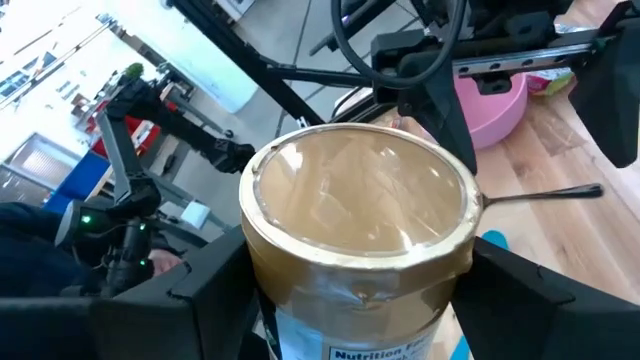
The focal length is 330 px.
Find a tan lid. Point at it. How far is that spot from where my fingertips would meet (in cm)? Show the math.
Where the fingertips would meet: at (351, 237), depth ≈ 10.9 cm
Tan lid: at (361, 196), depth ≈ 8.1 cm
Forward = object depth - fingertip depth = 8.1 - 10.9 = -2.8 cm
Right of the fingertips ≈ 0.0 cm
Down from the fingertips ≈ -1.5 cm
Total distance = √(forward² + right² + down²) = √((-2.8)² + 0.0² + (-1.5)²) = 3.2 cm
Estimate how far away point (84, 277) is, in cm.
53.1
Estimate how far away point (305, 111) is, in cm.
72.7
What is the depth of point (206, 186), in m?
3.77
